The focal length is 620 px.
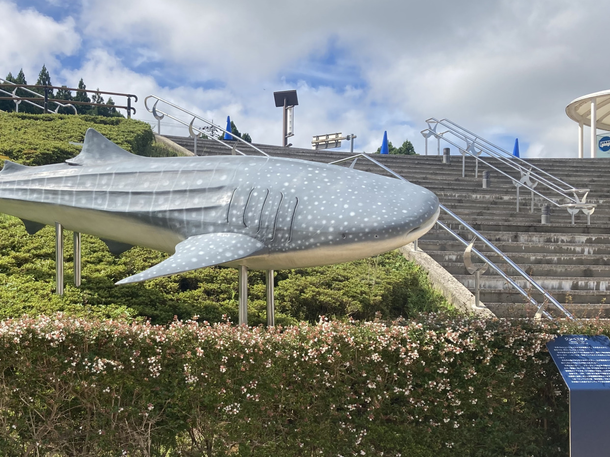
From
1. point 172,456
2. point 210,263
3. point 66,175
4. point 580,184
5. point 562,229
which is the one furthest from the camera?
point 580,184

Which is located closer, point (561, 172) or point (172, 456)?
point (172, 456)

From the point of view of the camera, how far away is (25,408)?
4277 mm

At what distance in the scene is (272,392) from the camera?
15.0 ft

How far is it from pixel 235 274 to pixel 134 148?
8242 mm

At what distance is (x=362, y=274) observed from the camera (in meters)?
9.04

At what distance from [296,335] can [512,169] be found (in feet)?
54.6

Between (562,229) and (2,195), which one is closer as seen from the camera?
(2,195)

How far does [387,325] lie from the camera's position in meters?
5.25

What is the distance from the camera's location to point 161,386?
4400mm

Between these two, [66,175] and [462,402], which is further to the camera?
[66,175]

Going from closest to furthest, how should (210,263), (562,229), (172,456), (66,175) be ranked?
1. (172,456)
2. (210,263)
3. (66,175)
4. (562,229)

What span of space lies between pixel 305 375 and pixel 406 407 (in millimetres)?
881

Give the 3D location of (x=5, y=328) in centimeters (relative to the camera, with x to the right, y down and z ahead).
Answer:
(-218, 72, 423)

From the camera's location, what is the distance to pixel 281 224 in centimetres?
580

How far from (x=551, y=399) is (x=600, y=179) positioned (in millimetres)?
15292

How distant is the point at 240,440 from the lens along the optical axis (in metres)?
4.51

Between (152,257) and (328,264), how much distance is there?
3802mm

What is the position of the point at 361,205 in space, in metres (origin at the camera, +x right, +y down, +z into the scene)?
(0.51, -0.21, 5.83)

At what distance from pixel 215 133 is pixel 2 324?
603 inches

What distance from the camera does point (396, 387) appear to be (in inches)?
190

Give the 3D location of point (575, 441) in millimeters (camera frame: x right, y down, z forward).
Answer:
(2043, 1631, 4813)

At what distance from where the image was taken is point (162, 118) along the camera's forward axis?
19.7 metres
